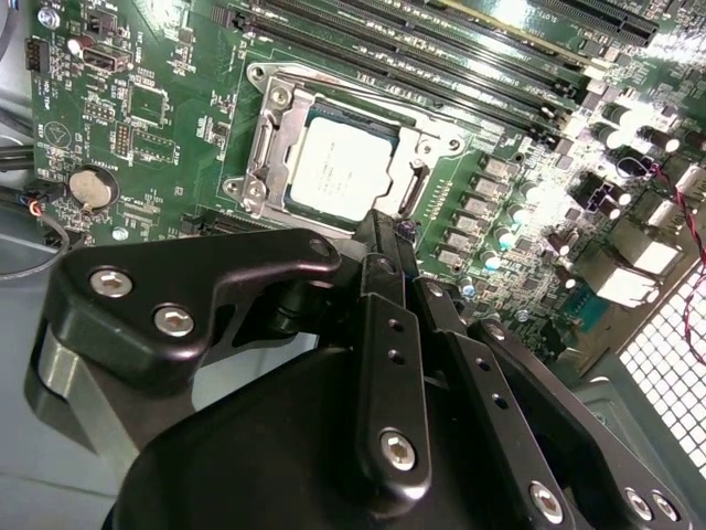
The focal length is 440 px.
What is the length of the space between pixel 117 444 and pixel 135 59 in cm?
18.0

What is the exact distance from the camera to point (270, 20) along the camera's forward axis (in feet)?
0.580

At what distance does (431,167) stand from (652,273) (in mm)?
117

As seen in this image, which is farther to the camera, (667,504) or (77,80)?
(77,80)

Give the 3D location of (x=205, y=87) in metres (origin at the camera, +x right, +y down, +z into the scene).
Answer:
(-0.065, -0.078, 0.194)

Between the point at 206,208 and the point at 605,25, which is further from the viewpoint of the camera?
the point at 206,208

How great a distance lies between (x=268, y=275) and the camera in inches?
3.73

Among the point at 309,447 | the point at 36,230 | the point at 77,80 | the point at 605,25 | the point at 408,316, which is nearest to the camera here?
the point at 309,447

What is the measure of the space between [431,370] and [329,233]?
0.136 m

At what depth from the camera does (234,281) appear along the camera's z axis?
8.7 centimetres

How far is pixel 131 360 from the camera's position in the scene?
0.214 feet

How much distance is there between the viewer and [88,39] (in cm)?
18.0

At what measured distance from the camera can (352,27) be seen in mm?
177

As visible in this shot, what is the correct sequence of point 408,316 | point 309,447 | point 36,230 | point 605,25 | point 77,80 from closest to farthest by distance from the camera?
point 309,447, point 408,316, point 605,25, point 77,80, point 36,230

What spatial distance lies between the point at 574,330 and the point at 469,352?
18.5 centimetres

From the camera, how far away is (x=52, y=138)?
0.207m

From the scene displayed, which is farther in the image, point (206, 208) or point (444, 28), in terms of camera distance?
point (206, 208)

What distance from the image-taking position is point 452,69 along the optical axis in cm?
18.5

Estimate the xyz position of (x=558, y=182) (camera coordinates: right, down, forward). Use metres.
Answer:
(0.102, -0.039, 0.213)

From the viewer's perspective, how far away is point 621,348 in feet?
0.722

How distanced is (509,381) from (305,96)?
0.466 ft

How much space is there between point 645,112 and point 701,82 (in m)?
0.023

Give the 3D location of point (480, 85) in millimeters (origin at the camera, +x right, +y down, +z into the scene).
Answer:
(56, -77, 188)
